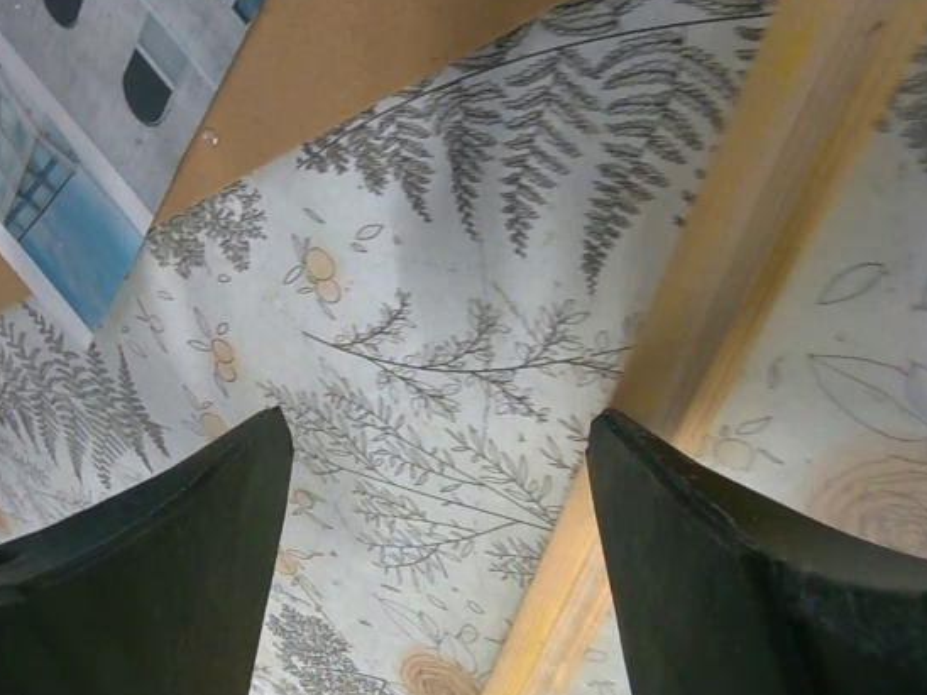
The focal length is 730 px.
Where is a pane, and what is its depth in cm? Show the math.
Position in the image: (148, 92)
Endpoints: (127, 70), (162, 114)
Apparent size = sqrt((162 - 127)**2 + (114 - 70)**2) = 56 px
Physical size ~ 1.6 cm
Depth = focal length * physical size / apparent size = 730 * 1.6 / 56 = 20.9 cm
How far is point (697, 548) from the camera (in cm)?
8.5
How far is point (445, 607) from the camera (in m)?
0.239
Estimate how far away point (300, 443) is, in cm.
24.2
